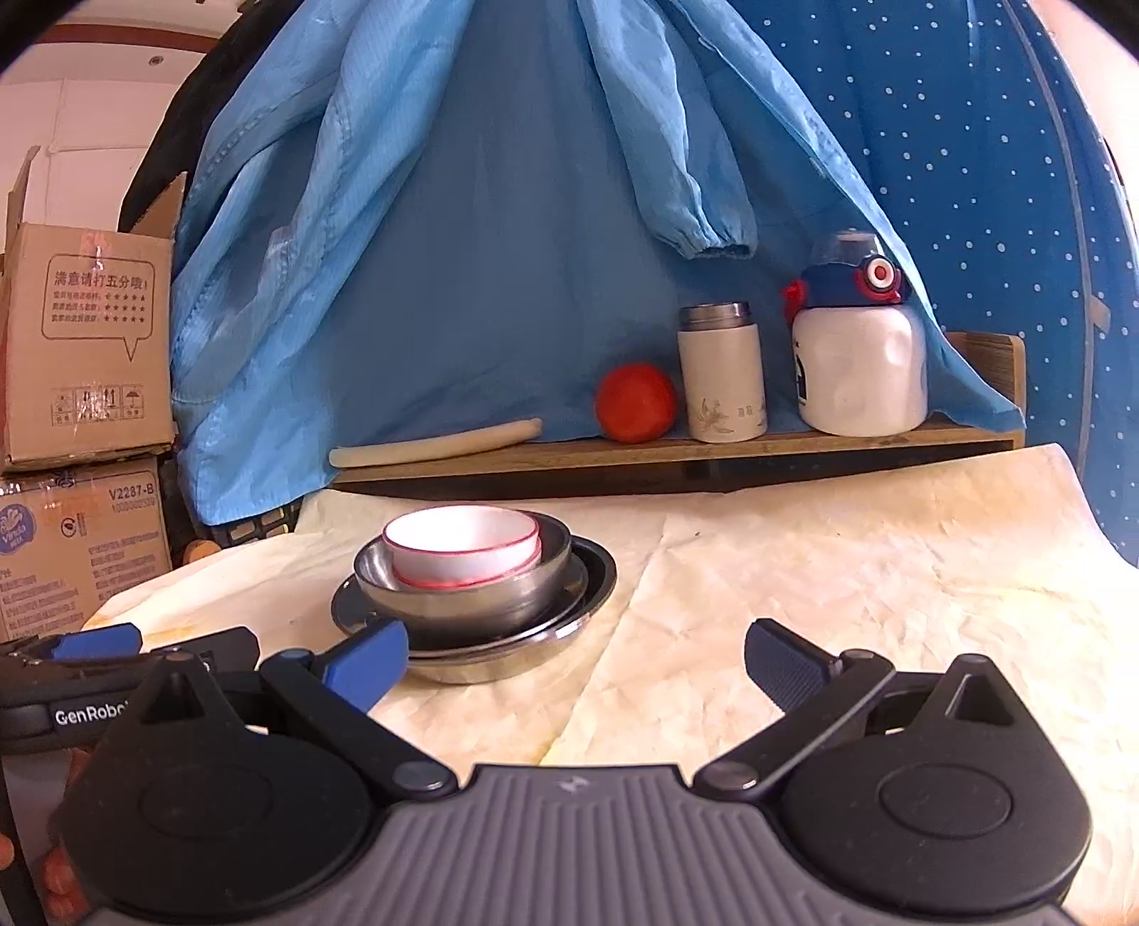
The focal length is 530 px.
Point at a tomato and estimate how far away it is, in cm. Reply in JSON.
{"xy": [634, 407], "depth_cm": 42.8}
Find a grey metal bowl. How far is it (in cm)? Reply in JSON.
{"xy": [488, 612], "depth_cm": 25.3}
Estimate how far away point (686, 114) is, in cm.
34.0
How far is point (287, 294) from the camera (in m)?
0.379
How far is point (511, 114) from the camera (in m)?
0.429
